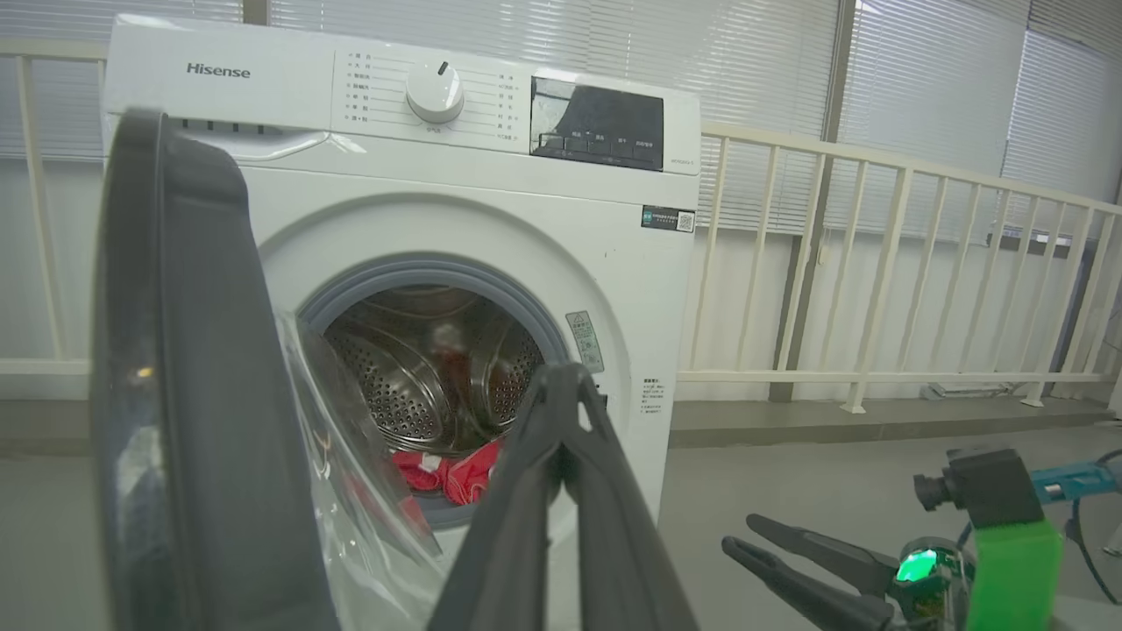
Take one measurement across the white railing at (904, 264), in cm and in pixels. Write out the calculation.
Real span ≈ 81.4 cm
Edge pixels: (885, 382), (922, 160)
Apparent span = √((922 - 885)² + (382 - 160)²) = 225 px
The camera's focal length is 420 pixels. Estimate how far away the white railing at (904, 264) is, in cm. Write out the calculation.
Distance from the camera = focal length × real span / apparent span = 420 × 81.4 / 225 = 151.9 cm
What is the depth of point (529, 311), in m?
0.48
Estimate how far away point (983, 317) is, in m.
1.62
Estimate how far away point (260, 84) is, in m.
0.38
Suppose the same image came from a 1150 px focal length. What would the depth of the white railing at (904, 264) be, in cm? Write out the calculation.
Distance from the camera = focal length × real span / apparent span = 1150 × 81.4 / 225 = 416.0 cm
